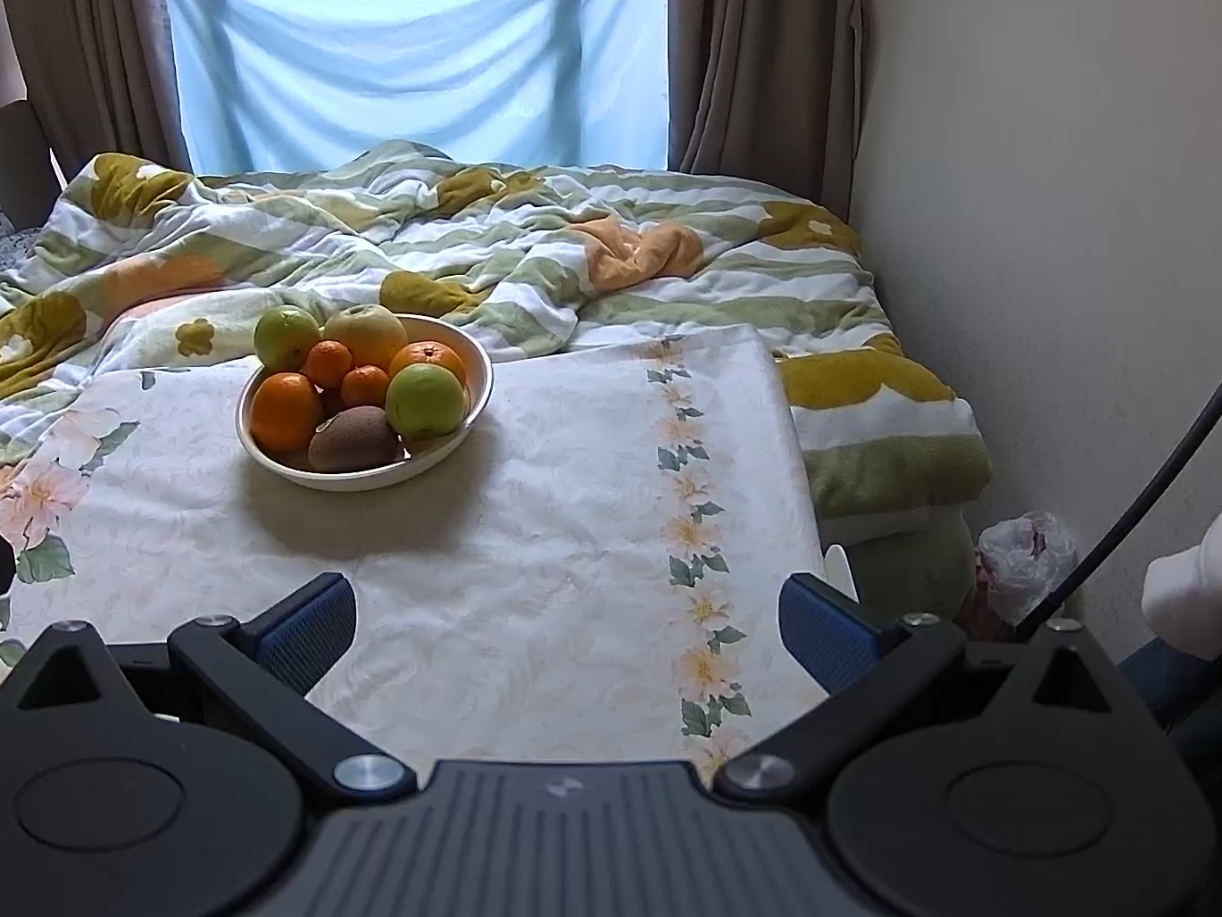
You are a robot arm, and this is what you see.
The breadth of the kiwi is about 41 mm.
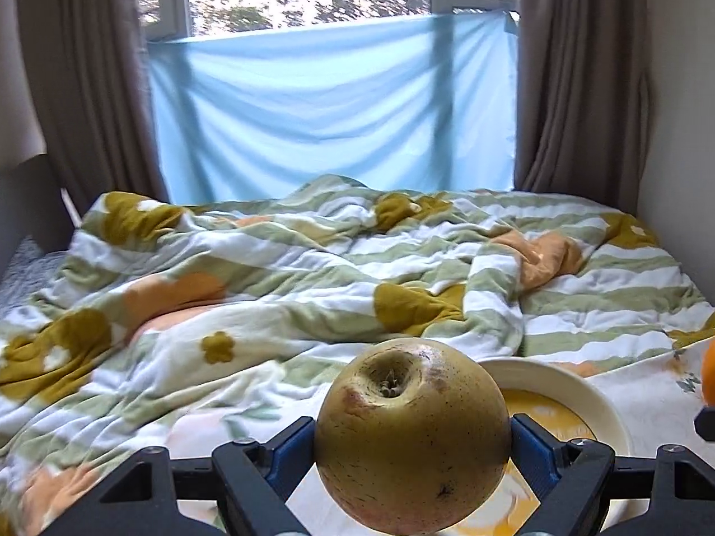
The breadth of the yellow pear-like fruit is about 61 mm.
